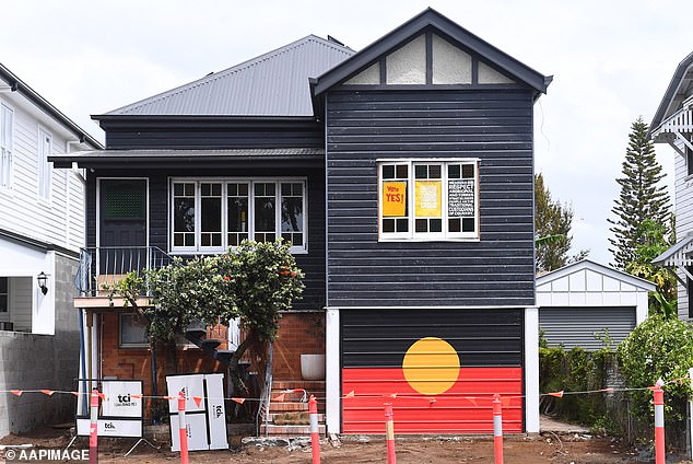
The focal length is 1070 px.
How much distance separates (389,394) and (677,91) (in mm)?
10792

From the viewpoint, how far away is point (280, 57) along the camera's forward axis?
992 inches

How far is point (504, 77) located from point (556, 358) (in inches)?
260

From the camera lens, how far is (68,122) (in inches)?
1123

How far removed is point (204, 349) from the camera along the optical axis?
1952 centimetres

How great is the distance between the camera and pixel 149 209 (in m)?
21.7

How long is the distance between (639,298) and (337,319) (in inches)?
471

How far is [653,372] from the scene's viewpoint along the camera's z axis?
53.5 ft

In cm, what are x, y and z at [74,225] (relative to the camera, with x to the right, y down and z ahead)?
(-783, -17, 3098)

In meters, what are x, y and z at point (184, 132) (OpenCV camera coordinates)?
(-3.37, -2.06, 22.33)

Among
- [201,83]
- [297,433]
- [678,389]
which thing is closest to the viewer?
[678,389]

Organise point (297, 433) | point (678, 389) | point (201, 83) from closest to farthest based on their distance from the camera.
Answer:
1. point (678, 389)
2. point (297, 433)
3. point (201, 83)

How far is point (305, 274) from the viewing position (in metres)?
21.5

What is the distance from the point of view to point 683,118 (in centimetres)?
2300

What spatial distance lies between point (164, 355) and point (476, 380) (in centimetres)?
610

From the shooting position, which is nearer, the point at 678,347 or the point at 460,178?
the point at 678,347

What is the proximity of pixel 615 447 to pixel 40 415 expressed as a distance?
1152 centimetres

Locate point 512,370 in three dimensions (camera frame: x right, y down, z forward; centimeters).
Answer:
(304, 254, 1970)

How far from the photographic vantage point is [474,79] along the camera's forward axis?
65.3 feet

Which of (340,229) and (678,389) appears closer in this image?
(678,389)

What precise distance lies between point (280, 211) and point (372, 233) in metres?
2.87

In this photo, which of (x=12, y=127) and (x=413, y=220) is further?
(x=12, y=127)

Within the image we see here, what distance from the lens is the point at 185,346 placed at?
21.2 meters
